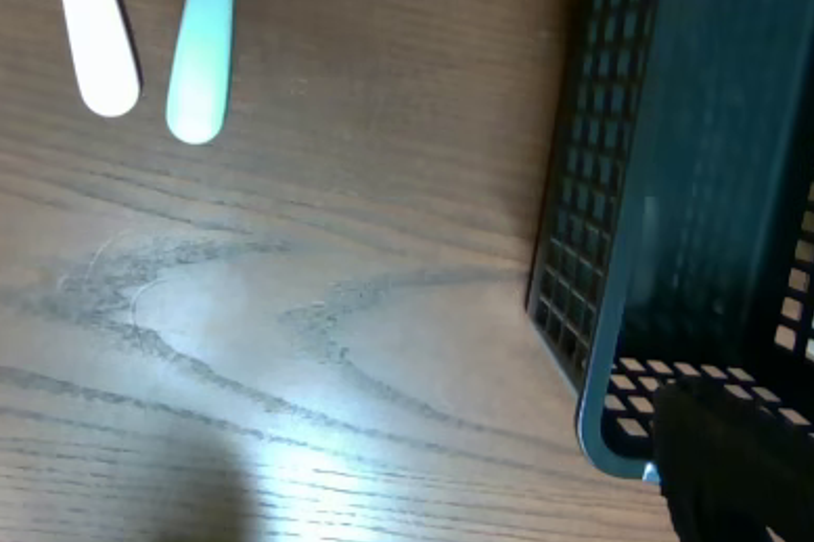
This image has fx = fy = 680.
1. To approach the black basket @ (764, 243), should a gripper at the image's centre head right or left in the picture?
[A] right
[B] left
[A] right
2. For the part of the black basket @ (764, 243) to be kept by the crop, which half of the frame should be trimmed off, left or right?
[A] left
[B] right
[A] left
